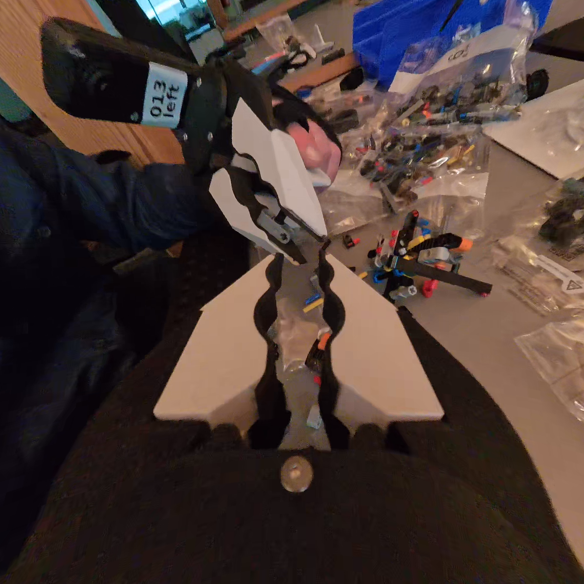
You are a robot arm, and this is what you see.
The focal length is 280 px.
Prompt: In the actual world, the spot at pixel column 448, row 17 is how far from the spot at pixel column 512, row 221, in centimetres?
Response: 37.3 centimetres

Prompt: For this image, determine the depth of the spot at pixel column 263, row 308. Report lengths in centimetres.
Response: 9.9 centimetres

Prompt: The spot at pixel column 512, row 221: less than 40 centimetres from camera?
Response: yes

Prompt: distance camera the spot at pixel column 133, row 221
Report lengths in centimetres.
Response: 40.3 centimetres

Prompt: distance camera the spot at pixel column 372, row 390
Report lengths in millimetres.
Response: 69 millimetres

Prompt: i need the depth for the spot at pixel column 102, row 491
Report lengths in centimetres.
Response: 5.2 centimetres

